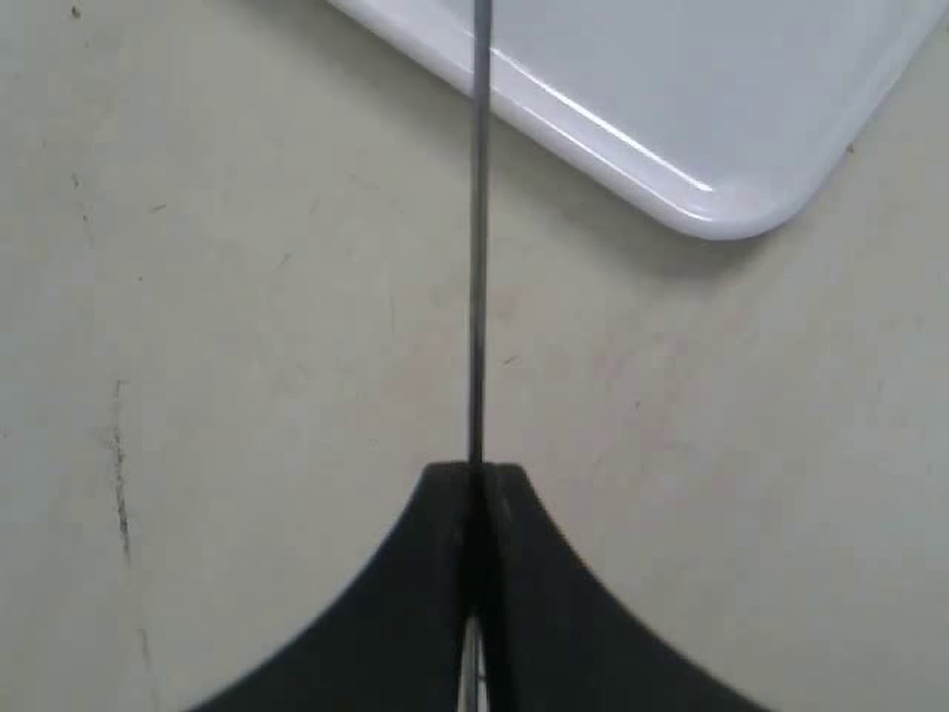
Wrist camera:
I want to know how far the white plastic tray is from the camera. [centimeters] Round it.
23 cm

